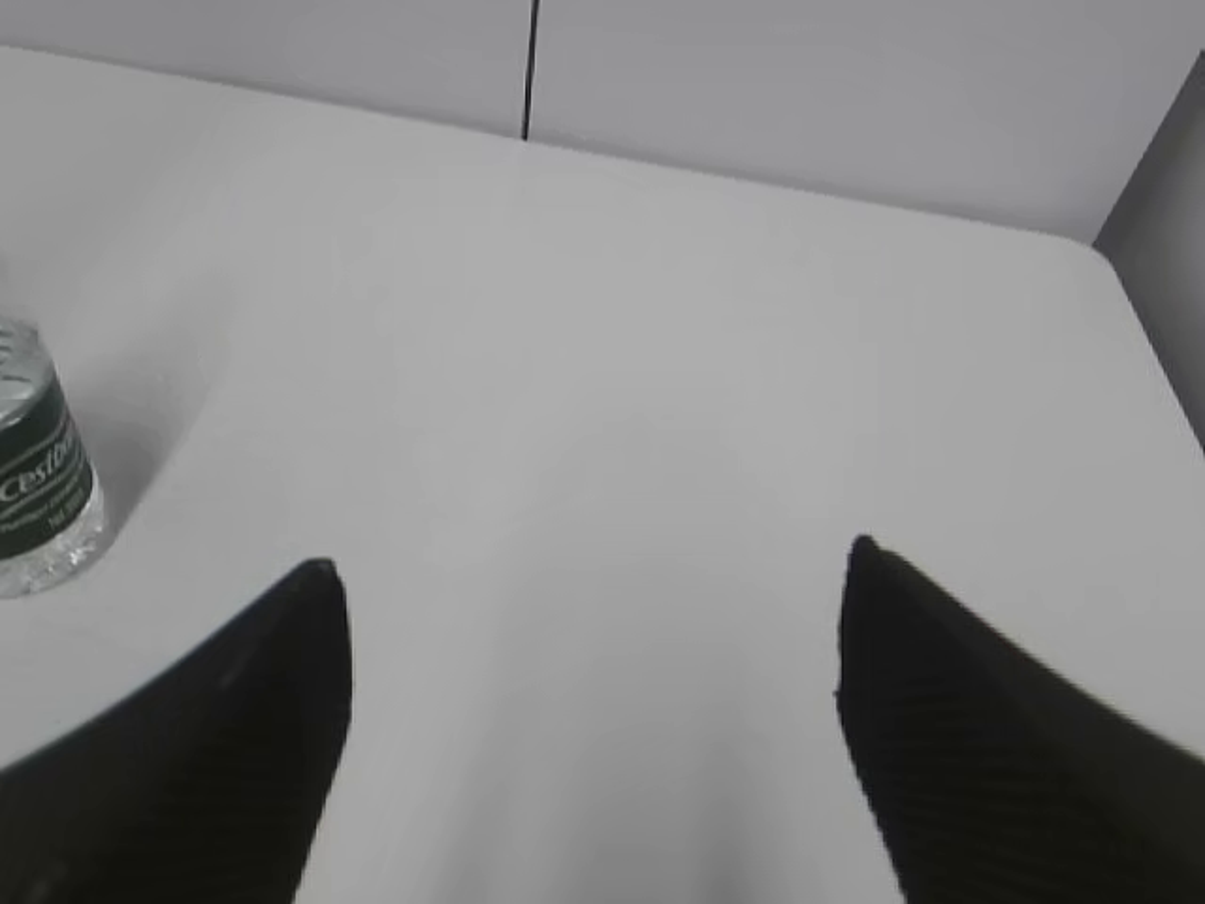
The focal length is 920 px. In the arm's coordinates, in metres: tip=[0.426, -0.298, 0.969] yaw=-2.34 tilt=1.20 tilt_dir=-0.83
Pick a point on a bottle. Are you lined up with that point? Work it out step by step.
Bottle: at (44, 473)
Where the gripper would land, going straight down: below the picture
Error right in the picture ≈ -0.153 m
Error up in the picture ≈ 0.132 m
Picture right, in the arm's axes = (cos(yaw), sin(yaw)) = (cos(-2.34), sin(-2.34)) = (-0.696, -0.718)
Picture up, in the arm's axes = (-sin(yaw), cos(yaw)) = (0.718, -0.696)
Move = error right × picture right + error up × picture up = -0.153 × (-0.696, -0.718) + 0.132 × (0.718, -0.696) = (0.201, 0.018) m
New position = tip + move = (0.426, -0.298) + (0.201, 0.018) = (0.627, -0.280) m
Distance to move = √(0.201² + 0.018²) = 0.202 m
Lined up (within 0.02 m)? 0.202 ≥ 0.02, so no
